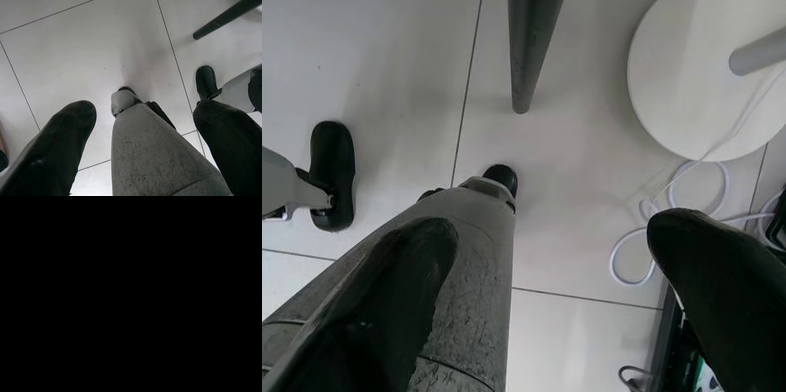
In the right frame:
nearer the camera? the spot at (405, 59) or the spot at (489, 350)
spot at (489, 350)
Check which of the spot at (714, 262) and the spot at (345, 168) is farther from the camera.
spot at (345, 168)
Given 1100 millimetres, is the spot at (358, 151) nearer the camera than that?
yes
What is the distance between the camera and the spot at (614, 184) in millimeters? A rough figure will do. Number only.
611
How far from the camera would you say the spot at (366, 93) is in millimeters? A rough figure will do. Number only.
579
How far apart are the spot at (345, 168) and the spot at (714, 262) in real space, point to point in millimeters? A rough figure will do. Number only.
621
